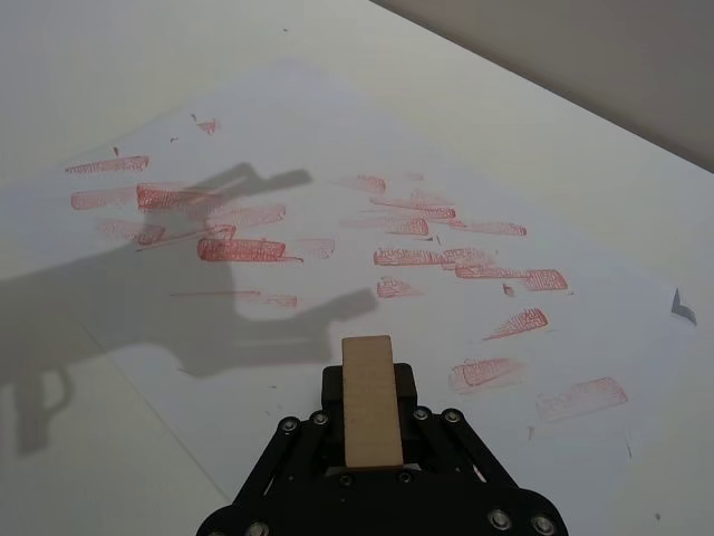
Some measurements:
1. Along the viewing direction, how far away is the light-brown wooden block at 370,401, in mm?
139 millimetres.
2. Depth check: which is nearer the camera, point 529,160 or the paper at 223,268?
The paper at 223,268.
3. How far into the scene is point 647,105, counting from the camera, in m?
0.299 metres.
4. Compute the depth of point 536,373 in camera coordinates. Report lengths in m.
0.195 metres.
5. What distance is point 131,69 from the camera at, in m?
0.277 metres.
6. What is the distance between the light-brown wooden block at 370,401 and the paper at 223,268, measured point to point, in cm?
10.8 centimetres.
